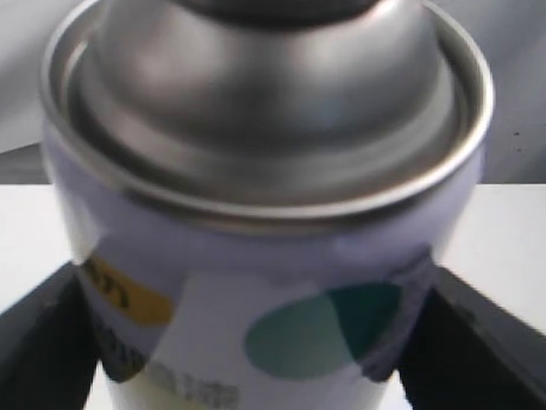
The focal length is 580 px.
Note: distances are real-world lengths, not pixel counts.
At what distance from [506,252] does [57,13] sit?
0.566m

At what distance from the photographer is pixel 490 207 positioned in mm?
654

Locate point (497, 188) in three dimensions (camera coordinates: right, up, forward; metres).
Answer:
(0.256, 0.020, 0.686)

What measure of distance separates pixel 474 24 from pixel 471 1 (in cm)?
3.6

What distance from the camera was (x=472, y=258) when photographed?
0.583m

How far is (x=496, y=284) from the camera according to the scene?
556 mm

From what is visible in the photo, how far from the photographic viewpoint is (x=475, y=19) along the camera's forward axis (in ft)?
2.691

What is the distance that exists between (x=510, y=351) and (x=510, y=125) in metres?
0.971

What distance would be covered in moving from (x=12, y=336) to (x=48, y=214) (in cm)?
50.4

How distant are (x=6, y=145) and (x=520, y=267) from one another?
2.142 ft

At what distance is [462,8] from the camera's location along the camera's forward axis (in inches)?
31.65

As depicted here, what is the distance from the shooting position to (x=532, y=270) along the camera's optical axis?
0.579 meters

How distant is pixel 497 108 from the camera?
94.7cm

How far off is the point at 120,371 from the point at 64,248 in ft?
1.493

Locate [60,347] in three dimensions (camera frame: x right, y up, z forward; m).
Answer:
(-0.036, -0.024, 0.098)

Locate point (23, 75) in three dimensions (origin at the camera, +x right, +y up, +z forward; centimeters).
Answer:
(-31.8, 16.5, 72.6)

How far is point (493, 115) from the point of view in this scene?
3.139 ft

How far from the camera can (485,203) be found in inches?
25.97
